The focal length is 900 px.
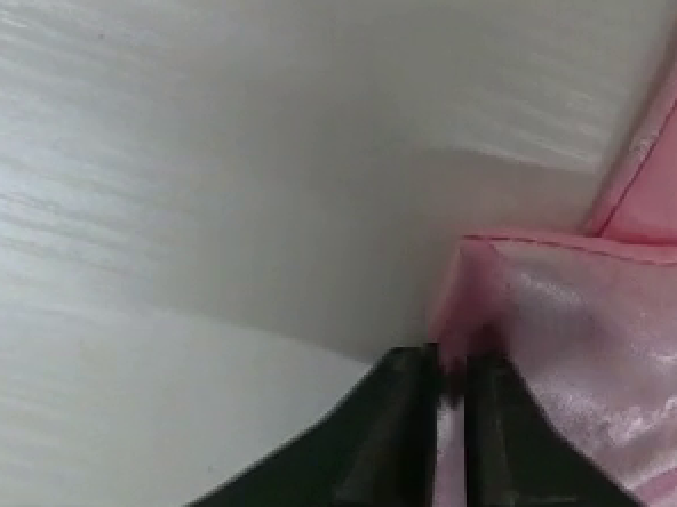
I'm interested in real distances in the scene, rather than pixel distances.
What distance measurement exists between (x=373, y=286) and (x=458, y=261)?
0.55 inches

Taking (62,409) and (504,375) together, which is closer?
(504,375)

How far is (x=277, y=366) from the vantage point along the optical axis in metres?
0.149

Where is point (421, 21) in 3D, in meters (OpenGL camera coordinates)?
(0.011, 0.031, -0.121)

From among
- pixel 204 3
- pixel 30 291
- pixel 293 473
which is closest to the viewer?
pixel 293 473

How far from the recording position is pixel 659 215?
13.6 centimetres

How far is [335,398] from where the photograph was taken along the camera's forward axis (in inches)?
6.04

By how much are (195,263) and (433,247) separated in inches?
1.40

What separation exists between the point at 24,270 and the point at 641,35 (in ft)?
0.311

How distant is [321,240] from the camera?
13.7cm

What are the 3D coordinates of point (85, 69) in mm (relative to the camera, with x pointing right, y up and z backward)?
(-32, 24, -123)

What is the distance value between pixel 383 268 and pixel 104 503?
67 mm

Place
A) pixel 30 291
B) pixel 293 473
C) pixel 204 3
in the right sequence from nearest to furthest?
pixel 293 473, pixel 204 3, pixel 30 291

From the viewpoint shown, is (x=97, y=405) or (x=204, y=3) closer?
(x=204, y=3)

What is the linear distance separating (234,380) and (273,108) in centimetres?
4.8

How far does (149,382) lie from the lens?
149 mm

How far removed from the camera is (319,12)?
0.393 feet

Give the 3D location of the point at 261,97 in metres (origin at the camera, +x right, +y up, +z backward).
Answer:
(-0.010, 0.021, -0.126)

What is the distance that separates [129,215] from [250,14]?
0.034m

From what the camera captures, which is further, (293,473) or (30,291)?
(30,291)

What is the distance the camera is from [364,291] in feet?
0.467

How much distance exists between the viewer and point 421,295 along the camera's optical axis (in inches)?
5.65

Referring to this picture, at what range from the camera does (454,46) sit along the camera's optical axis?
0.123 meters
